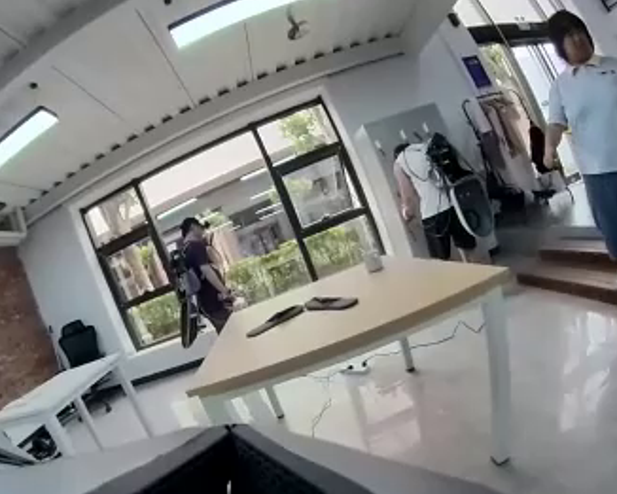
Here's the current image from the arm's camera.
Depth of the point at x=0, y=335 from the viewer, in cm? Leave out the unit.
191
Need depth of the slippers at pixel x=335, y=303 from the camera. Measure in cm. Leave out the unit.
103
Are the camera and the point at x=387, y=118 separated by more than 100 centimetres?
Yes
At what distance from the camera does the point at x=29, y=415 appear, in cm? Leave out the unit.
77
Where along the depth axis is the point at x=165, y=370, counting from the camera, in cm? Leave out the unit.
291
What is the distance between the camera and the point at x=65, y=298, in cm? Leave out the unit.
272
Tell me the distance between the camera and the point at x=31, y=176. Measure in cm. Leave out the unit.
216
